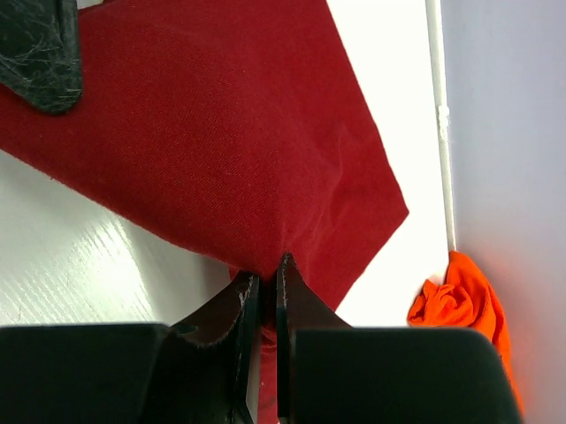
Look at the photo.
Operator: distance from camera to point [109, 260]? Use a full sentence.
Robot: Judging by eye, point [109, 260] is 20.1 cm from the camera.
Operator: the depth at point [245, 382]? Use a full sentence.
Robot: Judging by eye, point [245, 382] is 6.3 cm from the camera.
Operator: What's the range from the camera to point [17, 278]? Use a full sentence.
Robot: Looking through the camera, point [17, 278] is about 17.4 cm away.
Operator: Would you say point [126, 47] is behind point [528, 387], depth-wise, from the camera's view?
Robot: No
Operator: how far is point [109, 260] from point [528, 387] in real life
Use a full sentence.
Robot: The actual distance between point [528, 387] and point [109, 260] is close to 64.2 cm.
Operator: Straight-line distance, point [114, 206] to point [546, 160]? Use a full sentence.
Robot: Point [114, 206] and point [546, 160] are 41.6 cm apart.
Operator: Point [114, 206] and point [546, 160]: how much farther off is the second one? Use a full sentence.
Robot: Point [546, 160] sits deeper in the scene than point [114, 206], by 23.8 cm.
Operator: If you measured straight from point [17, 278] to point [126, 47] with a ruler, what would you get? Use a full sentence.
Robot: Point [126, 47] lies at a distance from point [17, 278] of about 13.0 cm.
